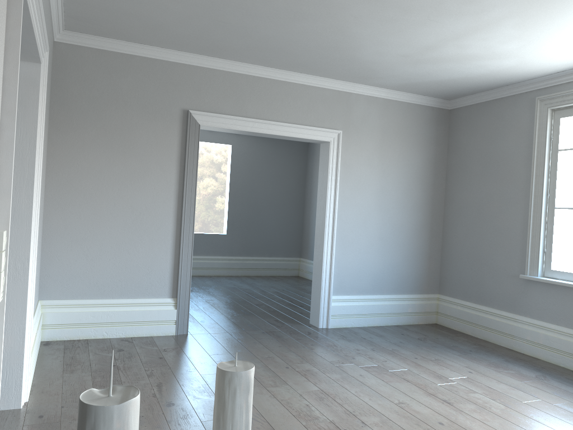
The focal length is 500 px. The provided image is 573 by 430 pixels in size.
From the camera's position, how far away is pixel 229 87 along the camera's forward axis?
16.5 feet

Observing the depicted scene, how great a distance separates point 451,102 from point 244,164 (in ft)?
14.3

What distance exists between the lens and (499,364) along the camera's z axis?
4.51 metres

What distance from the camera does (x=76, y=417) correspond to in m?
2.89

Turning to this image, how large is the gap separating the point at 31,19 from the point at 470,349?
4.65 metres

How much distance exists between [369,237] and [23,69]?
155 inches

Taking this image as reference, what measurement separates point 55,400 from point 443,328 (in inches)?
168

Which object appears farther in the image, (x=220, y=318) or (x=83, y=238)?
(x=220, y=318)

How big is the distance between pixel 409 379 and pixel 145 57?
371 cm

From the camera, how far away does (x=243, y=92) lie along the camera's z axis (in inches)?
201

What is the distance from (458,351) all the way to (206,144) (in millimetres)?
8007

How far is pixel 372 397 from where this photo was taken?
3504 mm

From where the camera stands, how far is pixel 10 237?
293 cm

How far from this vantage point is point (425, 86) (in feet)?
18.0

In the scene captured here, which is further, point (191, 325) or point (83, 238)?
point (191, 325)

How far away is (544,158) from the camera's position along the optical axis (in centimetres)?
487

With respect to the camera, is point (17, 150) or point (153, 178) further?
point (153, 178)

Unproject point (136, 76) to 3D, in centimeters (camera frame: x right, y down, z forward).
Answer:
(-141, -127, 467)

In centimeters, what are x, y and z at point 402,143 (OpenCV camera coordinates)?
(138, -82, 590)

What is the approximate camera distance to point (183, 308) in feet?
16.0

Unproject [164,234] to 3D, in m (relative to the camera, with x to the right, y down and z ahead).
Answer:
(-1.18, 0.22, 4.81)

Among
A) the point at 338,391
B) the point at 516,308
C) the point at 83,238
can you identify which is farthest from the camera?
the point at 516,308

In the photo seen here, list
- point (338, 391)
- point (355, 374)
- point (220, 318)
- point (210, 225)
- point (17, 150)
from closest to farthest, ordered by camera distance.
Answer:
1. point (17, 150)
2. point (338, 391)
3. point (355, 374)
4. point (220, 318)
5. point (210, 225)
